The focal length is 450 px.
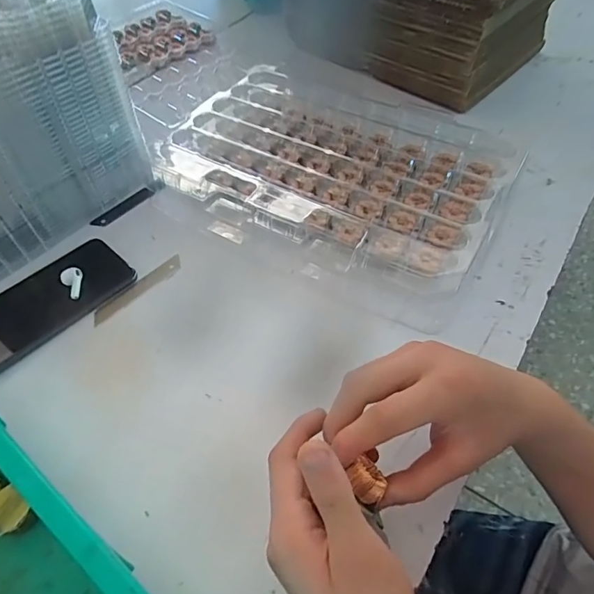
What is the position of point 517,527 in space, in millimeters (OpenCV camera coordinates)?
(220, 231, 456)

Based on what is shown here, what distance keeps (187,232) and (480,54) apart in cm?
39.7

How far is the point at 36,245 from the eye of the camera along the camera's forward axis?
451 millimetres

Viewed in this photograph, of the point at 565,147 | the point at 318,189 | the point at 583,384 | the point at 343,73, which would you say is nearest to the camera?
the point at 318,189

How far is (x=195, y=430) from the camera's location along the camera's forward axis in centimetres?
34.8

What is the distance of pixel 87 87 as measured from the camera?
418mm

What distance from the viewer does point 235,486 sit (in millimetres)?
323

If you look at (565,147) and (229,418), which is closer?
(229,418)

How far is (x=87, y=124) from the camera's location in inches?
17.20

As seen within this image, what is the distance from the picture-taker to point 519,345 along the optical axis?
1.251 ft

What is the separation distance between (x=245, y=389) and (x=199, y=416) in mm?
42

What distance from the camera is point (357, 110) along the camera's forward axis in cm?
53.1

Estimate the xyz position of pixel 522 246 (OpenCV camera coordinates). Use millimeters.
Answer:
(219, -49, 444)

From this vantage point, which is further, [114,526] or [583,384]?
[583,384]

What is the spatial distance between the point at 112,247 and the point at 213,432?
0.223m

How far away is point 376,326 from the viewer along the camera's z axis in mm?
405

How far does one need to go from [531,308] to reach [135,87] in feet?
1.876

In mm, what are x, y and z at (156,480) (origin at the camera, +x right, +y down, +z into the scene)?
(-101, 132, 323)

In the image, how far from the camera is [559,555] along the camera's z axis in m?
0.401

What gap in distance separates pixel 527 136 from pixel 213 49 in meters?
0.477

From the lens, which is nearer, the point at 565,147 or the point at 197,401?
the point at 197,401

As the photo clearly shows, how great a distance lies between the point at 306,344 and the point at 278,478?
167 millimetres

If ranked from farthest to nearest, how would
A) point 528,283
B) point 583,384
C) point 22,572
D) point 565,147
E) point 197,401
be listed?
point 583,384
point 565,147
point 528,283
point 197,401
point 22,572
